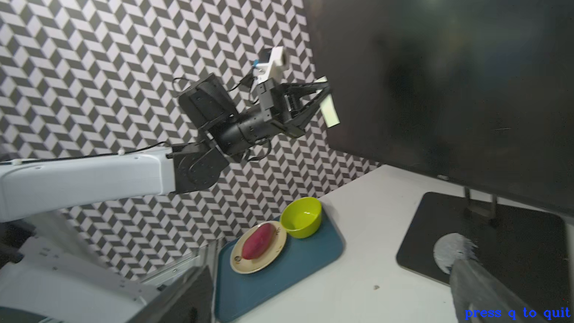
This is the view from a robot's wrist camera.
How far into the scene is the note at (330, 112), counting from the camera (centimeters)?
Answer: 41.1
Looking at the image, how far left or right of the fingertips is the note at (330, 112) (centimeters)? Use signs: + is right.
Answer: +2.7
